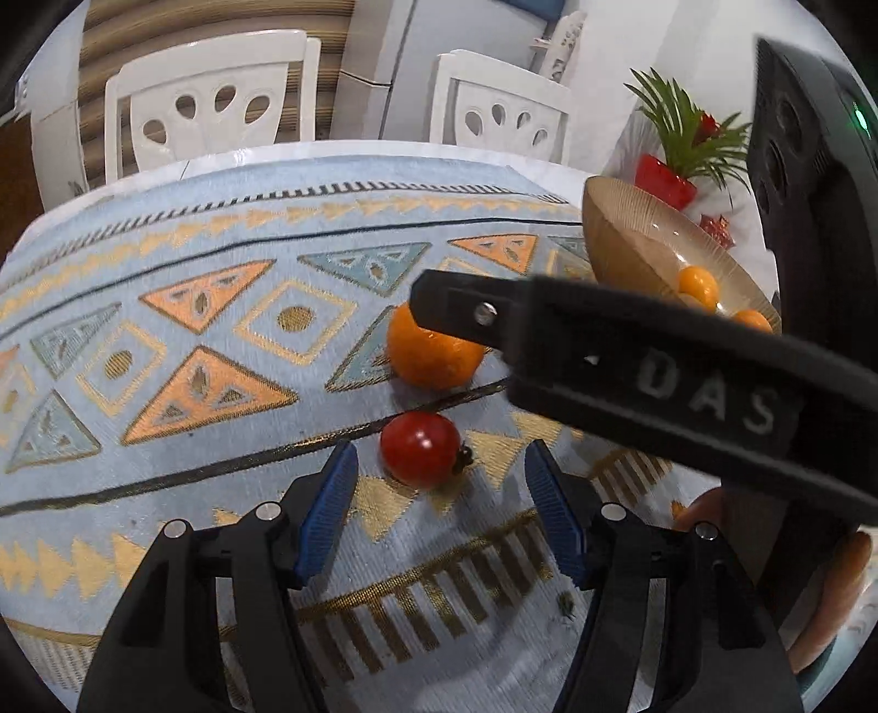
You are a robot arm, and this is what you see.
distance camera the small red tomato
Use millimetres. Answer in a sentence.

The camera sees the small red tomato at a depth of 112 millimeters.

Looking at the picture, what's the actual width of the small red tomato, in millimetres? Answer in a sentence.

The width across the small red tomato works out to 30 millimeters.

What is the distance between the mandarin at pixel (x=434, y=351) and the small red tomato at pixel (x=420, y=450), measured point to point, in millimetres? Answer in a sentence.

The real-world distance between the mandarin and the small red tomato is approximately 40 millimeters.

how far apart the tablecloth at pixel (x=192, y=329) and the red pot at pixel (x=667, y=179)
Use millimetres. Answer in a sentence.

The 3D distance between the tablecloth and the red pot comes to 801 millimeters.

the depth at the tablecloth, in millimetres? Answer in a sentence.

From the viewpoint of this photo, the tablecloth is 134 millimeters away.

